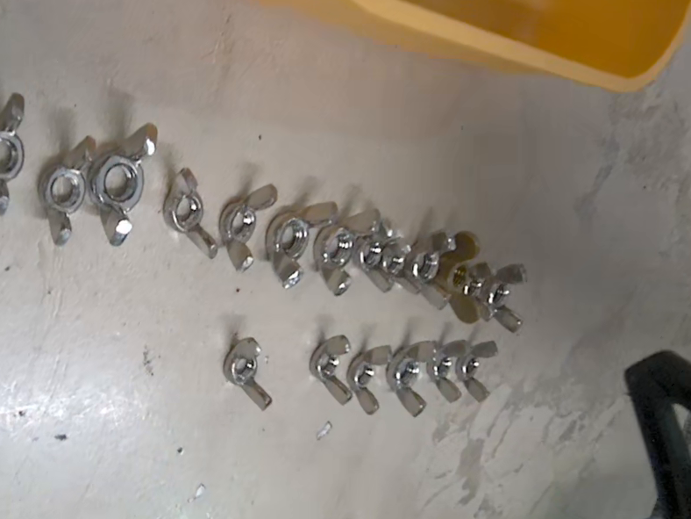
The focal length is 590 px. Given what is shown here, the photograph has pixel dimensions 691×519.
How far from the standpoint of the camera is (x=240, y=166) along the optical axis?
244 mm

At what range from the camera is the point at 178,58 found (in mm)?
214

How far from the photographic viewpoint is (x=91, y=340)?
0.205 metres

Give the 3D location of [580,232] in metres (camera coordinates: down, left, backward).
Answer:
(-0.014, -0.143, -0.461)

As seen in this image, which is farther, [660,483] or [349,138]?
[349,138]

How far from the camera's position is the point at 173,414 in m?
0.240

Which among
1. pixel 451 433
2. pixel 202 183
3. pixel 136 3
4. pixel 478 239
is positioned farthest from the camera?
pixel 451 433

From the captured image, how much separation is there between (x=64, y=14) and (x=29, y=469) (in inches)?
5.99

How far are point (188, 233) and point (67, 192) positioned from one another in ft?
0.173

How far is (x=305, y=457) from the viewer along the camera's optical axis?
0.309 meters

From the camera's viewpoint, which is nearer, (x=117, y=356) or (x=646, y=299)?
(x=117, y=356)

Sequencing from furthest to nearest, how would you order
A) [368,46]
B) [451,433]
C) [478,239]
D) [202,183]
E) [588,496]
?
[588,496], [451,433], [478,239], [368,46], [202,183]

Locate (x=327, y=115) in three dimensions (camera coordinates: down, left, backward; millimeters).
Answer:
(-59, 11, -274)

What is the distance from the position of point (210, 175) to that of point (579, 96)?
264 millimetres

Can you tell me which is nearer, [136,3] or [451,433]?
[136,3]

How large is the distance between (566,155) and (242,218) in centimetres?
24.4

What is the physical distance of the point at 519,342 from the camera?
439 millimetres

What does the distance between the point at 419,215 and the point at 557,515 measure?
0.333m

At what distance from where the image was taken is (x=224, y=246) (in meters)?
0.244

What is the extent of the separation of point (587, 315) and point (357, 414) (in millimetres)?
232

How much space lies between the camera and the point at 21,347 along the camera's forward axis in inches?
7.27

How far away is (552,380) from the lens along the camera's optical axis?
1.589 ft

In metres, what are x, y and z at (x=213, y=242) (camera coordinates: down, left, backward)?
(-0.007, 0.052, -0.230)
